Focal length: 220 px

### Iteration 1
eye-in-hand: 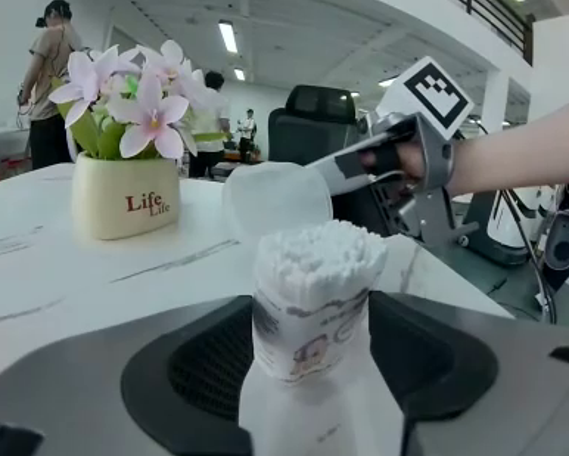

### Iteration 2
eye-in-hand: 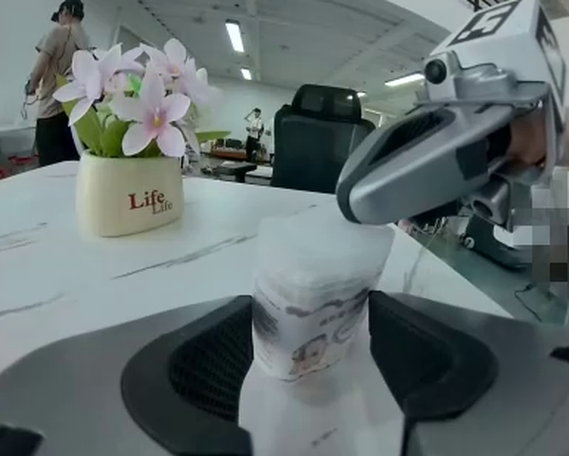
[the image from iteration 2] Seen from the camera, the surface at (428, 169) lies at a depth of 83 millimetres.
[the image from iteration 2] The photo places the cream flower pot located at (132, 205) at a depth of 215 millimetres.
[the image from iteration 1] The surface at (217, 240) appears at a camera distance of 252 millimetres.
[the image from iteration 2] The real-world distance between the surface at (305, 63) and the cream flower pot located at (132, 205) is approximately 4907 millimetres.
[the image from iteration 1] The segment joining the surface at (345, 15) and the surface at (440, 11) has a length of 1140 millimetres.
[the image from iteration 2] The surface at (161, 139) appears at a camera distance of 162 millimetres.
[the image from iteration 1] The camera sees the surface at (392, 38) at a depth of 2006 millimetres.
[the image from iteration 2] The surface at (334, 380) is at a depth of 122 millimetres.
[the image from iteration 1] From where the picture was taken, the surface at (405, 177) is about 161 millimetres away.
